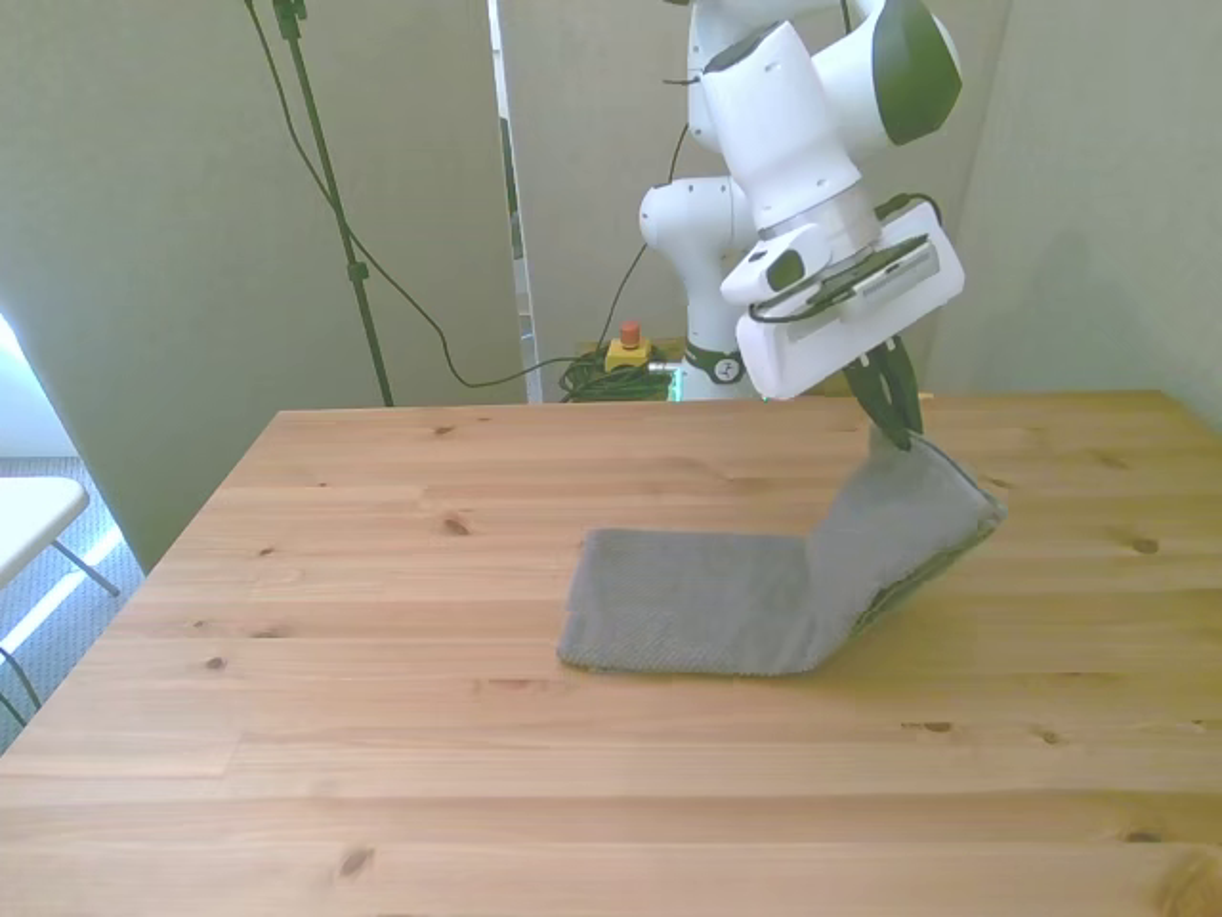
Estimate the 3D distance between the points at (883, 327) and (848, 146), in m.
0.15
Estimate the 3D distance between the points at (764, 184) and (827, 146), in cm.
5.0
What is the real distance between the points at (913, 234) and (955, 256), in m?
0.04
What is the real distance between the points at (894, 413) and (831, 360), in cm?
8.0
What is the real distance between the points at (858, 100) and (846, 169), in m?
0.07
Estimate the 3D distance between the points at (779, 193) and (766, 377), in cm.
13.5
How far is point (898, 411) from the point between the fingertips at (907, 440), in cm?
3.4
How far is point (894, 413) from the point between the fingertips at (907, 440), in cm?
3.5
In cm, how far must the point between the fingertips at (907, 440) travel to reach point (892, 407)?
4.0
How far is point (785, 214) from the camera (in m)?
0.56
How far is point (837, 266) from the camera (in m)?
0.58
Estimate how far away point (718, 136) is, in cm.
57.0
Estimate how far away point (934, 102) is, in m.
0.57
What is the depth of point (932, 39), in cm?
55.7
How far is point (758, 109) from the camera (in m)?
0.54
